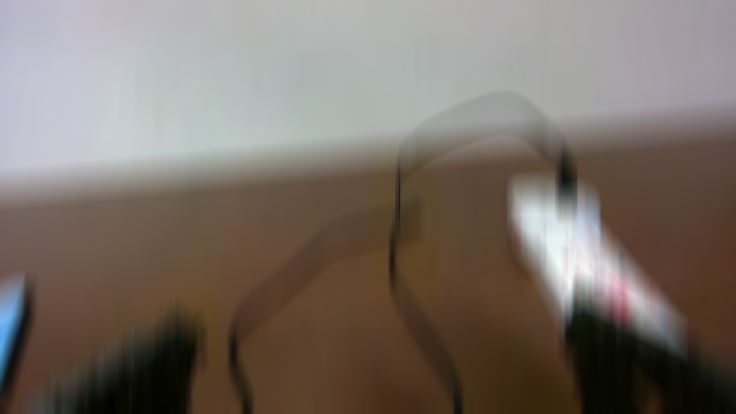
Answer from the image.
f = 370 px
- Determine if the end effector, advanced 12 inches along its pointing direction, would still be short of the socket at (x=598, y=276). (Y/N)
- N
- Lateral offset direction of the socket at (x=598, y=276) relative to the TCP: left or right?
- right
